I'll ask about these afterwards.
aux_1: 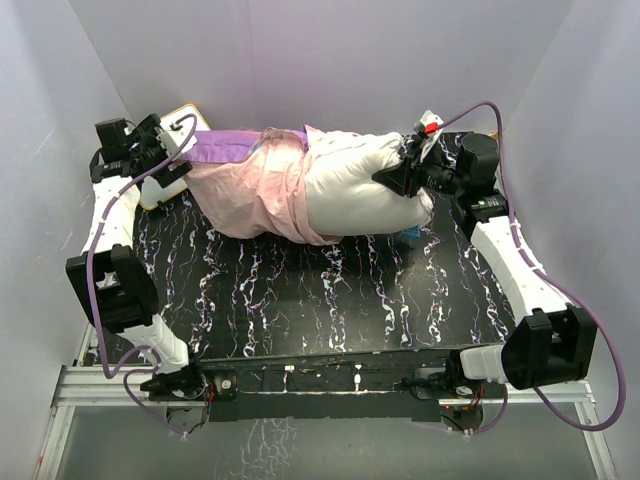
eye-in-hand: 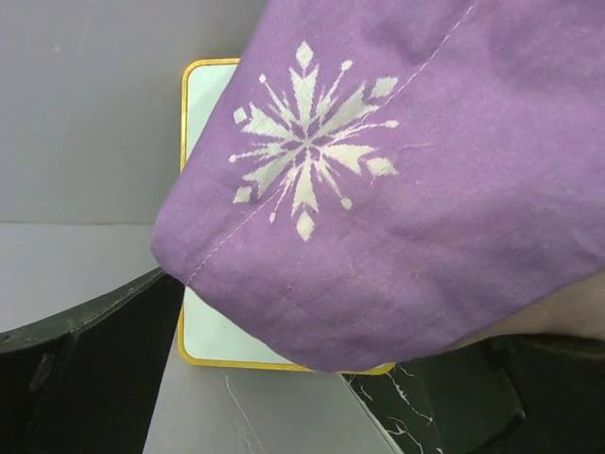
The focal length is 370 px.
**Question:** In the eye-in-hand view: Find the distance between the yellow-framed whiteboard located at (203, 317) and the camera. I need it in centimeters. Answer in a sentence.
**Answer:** It's 36.0 cm away.

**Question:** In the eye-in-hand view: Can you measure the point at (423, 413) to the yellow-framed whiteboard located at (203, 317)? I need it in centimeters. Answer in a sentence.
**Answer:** The distance is about 22.9 cm.

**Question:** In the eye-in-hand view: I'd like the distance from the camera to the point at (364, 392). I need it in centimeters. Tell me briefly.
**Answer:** Somewhere near 39.2 cm.

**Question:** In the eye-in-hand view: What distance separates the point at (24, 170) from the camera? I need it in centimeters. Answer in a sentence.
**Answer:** I'd say 34.0 cm.

